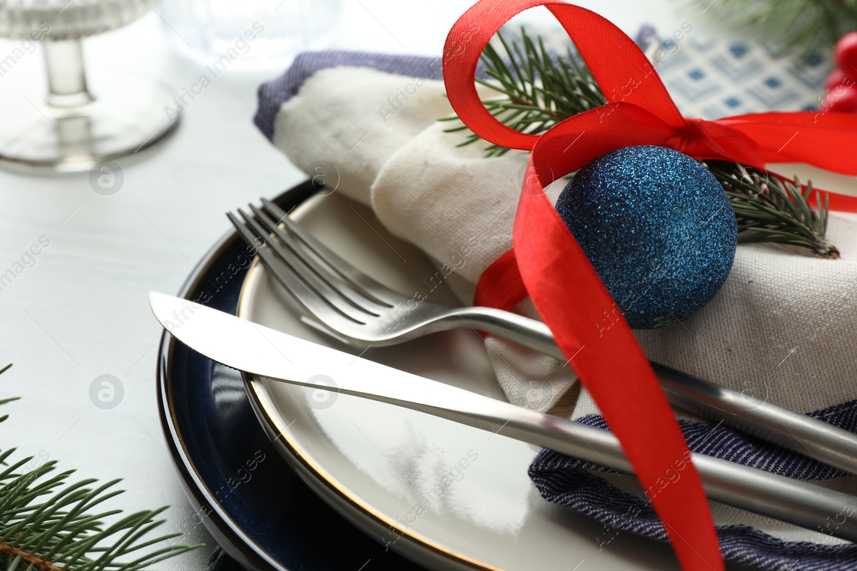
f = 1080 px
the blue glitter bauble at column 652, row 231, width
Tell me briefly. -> Best guess: 38 millimeters.
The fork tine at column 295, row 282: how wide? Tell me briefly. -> Best guess: 4 millimeters.
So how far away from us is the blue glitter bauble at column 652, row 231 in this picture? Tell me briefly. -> Roughly 223 millimeters.
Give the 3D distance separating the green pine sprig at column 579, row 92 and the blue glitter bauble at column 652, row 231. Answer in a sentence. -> They're about 72 millimeters apart.
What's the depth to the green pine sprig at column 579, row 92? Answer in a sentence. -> It's 283 millimeters away.
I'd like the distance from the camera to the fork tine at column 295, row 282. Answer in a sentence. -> The depth is 266 millimeters.
